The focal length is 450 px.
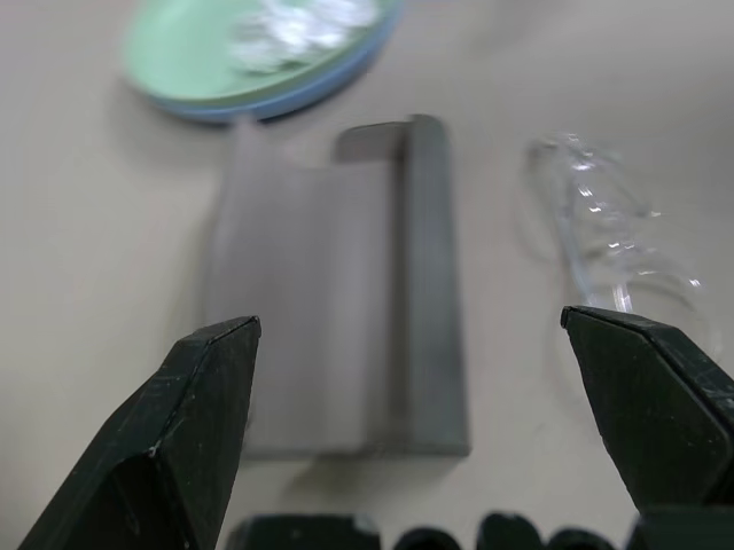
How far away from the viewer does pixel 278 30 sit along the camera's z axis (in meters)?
0.291

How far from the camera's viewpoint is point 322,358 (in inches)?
7.69

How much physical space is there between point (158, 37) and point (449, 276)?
0.263 meters

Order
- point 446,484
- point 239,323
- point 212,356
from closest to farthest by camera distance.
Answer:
point 212,356 → point 239,323 → point 446,484

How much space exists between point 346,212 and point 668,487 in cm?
18.0

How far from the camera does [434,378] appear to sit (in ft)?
0.552

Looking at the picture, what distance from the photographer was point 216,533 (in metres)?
0.071

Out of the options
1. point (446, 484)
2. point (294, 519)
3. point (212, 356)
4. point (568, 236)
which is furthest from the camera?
point (568, 236)

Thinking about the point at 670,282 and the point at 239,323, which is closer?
the point at 239,323

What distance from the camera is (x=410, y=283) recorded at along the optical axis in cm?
19.0

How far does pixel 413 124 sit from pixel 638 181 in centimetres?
10.8

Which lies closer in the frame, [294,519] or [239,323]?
[294,519]

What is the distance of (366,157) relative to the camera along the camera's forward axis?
0.237m

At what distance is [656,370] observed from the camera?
7.2 cm

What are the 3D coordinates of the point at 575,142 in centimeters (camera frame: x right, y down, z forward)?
(10.3, -6.7, 22.3)

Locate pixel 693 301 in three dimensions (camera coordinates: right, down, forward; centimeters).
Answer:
(13.3, 1.1, 18.2)

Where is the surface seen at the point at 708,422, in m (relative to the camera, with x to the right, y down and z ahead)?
(0.047, 0.020, 0.061)

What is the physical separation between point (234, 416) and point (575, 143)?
0.690ft

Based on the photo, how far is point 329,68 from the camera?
0.259 metres

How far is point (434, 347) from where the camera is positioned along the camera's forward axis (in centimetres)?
17.2

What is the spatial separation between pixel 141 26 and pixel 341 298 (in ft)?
0.817

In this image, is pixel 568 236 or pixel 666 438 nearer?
pixel 666 438

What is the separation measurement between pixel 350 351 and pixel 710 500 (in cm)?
14.4
